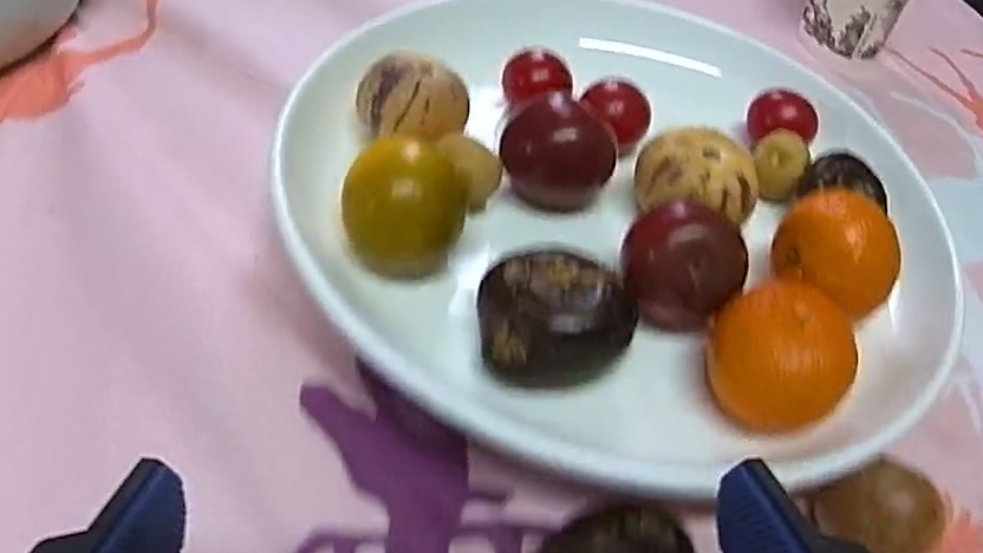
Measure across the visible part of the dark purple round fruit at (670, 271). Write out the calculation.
True size: about 3.7 cm
Endpoints: (638, 302), (727, 218)
Apparent size = sqrt((727 - 638)^2 + (302 - 218)^2) = 122 px
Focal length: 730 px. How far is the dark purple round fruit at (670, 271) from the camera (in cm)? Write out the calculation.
Distance = focal length * true size / apparent size = 730 * 3.7 / 122 = 22.1 cm
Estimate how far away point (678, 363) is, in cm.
21.8
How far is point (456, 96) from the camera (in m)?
0.26
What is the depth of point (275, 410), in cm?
19.6
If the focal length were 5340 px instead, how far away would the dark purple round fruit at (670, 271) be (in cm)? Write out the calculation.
Distance = focal length * true size / apparent size = 5340 * 3.7 / 122 = 162.0 cm
